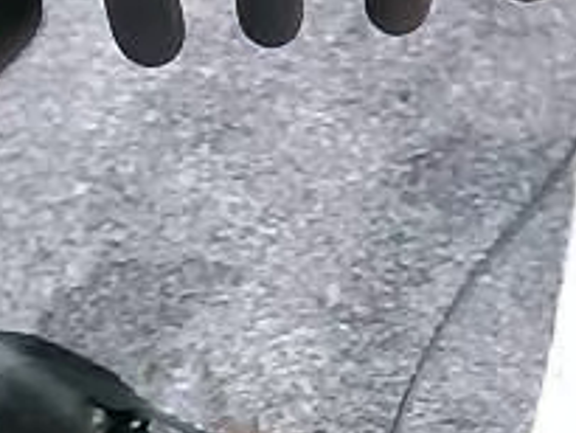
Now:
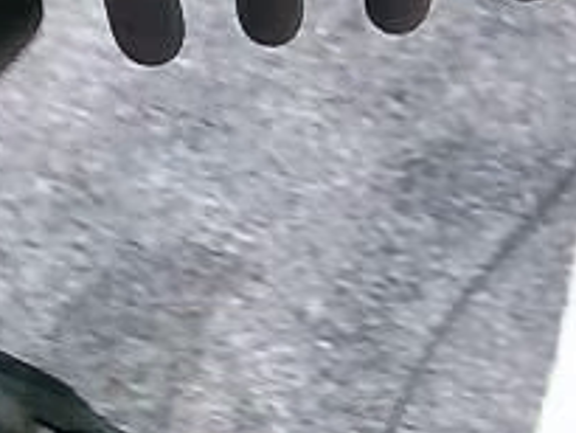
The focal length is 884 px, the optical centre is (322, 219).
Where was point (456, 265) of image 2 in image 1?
[461, 251]
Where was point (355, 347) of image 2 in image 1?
[371, 328]
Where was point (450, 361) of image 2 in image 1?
[459, 339]
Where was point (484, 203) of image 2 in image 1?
[484, 193]
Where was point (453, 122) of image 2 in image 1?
[454, 119]
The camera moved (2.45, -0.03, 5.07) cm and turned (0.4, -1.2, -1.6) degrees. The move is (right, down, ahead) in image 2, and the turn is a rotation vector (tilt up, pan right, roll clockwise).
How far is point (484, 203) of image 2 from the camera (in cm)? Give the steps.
In image 1: (484, 193)
Lens distortion: small
Without the rotation = (484, 193) rotated by (-0.4, 1.2, 1.6) degrees = (504, 204)
Disparity in x = 504 - 484 = 20 px
Pixels from centre = 504 - 322 = 182 px
Depth = (focal length * move right - pixels from centre * move ahead) / disparity = (884 * 2.45 - 182 * 5.07) / 20 = (2165.8 - 922.74) / 20 = 1243.06 / 20 = 62.2 cm
